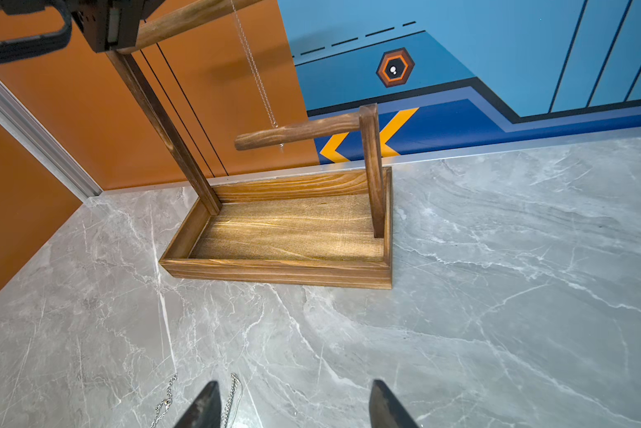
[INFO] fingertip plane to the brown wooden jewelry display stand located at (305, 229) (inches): 11.4
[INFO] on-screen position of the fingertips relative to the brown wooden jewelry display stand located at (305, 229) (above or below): below
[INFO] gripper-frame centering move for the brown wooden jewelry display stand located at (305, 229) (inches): right 0.4; down 3.1
